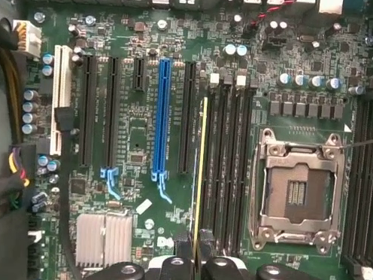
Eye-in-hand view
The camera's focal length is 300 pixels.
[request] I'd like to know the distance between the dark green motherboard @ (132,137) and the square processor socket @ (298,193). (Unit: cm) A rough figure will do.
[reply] roughly 15 cm
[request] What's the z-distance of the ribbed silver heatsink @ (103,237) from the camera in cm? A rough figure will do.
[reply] roughly 24 cm
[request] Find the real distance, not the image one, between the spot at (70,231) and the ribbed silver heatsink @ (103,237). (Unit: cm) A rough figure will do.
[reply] roughly 3 cm
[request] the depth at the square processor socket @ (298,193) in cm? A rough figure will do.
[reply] roughly 25 cm
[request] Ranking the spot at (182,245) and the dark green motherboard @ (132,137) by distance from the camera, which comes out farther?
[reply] the dark green motherboard @ (132,137)
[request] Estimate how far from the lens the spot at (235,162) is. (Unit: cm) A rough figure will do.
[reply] roughly 25 cm
